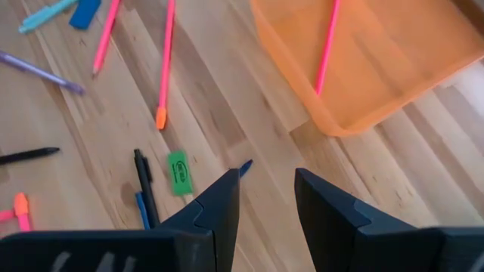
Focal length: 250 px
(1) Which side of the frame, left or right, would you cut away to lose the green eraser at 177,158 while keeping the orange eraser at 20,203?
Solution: Right
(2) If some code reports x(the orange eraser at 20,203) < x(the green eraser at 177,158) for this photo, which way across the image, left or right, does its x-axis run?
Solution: Right
